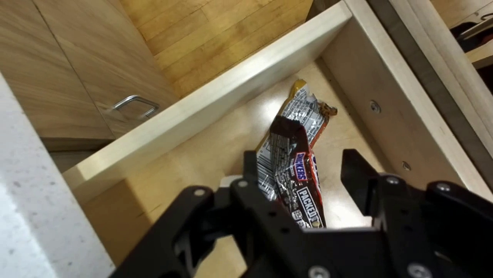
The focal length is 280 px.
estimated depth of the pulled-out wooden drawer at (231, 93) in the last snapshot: 189 mm.
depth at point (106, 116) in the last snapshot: 332 mm.
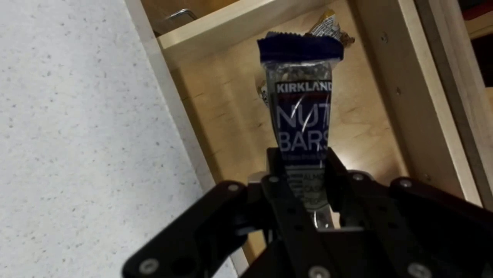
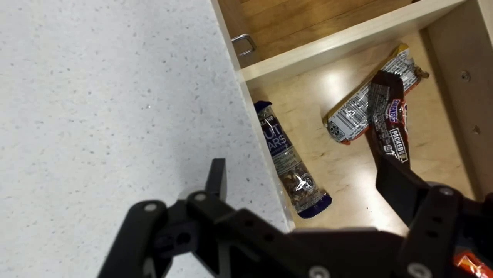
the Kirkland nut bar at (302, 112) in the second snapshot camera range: 141 mm.
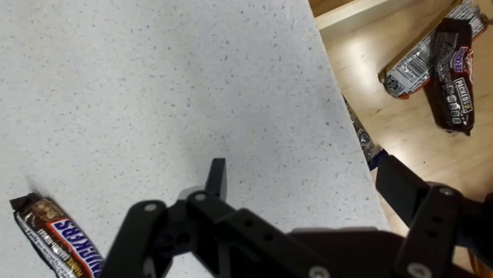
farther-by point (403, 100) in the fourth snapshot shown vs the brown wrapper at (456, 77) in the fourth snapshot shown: 47 mm.
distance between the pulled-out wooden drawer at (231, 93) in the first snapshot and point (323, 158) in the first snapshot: 127 mm.
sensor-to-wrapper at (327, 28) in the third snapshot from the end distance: 310 mm.
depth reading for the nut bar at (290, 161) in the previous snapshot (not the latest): 340 mm.
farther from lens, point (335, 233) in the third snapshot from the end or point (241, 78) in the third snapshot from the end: Point (241, 78) in the third snapshot from the end.
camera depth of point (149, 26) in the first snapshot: 988 mm.
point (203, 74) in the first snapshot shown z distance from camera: 982 mm.
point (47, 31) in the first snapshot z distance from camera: 317 mm.
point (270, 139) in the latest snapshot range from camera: 230 mm.
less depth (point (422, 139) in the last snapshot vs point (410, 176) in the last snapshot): Point (410, 176) in the last snapshot.
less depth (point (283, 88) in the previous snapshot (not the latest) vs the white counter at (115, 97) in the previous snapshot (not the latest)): The white counter at (115, 97) in the previous snapshot (not the latest).
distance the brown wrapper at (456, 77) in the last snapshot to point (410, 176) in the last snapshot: 234 mm.
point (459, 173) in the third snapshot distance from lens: 325 mm.
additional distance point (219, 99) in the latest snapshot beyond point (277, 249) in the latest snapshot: 157 mm.
